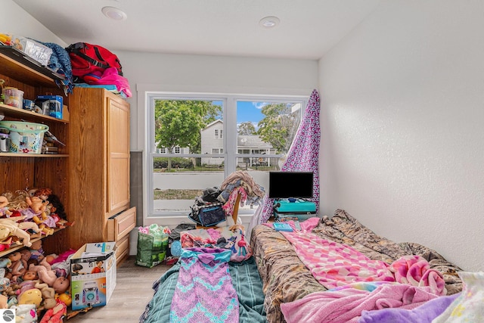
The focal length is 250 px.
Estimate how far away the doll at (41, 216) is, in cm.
214.3
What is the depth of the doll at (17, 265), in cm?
196.4
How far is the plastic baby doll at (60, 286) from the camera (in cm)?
206.1
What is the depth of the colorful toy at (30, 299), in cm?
185.1
